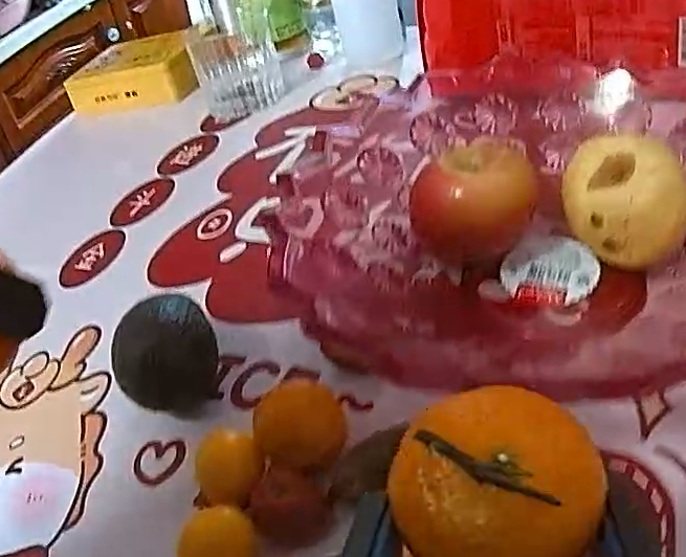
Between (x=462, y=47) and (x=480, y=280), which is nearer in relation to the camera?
(x=480, y=280)

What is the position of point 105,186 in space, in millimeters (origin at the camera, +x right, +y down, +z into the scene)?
(-221, -85, 557)

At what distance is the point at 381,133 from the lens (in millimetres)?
377

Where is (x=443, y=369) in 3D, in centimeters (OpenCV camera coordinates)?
(3.4, 3.1, 21.7)

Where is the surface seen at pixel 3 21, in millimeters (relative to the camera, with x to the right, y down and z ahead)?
(-856, -623, 1314)

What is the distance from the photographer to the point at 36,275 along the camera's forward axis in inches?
18.76

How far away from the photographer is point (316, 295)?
10.64 inches

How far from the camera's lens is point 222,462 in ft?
0.862

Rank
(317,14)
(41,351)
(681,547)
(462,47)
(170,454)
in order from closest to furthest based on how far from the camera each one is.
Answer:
(681,547) → (170,454) → (41,351) → (462,47) → (317,14)

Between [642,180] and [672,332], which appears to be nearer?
[672,332]

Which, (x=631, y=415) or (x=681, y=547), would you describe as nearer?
(x=681, y=547)

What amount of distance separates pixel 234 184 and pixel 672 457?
0.368 metres

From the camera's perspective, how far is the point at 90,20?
1.534m

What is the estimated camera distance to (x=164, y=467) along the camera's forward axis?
0.303 m

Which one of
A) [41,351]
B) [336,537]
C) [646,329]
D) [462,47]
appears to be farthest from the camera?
[462,47]

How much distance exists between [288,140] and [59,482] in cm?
32.0

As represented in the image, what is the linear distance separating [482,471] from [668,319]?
0.706 ft

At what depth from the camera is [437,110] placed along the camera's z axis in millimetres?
388

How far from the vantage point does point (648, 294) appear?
301mm

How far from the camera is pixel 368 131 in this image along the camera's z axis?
0.372 meters

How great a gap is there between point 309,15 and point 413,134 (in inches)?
12.93

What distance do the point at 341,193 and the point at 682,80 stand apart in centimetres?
21.2

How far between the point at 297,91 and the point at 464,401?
0.528 meters
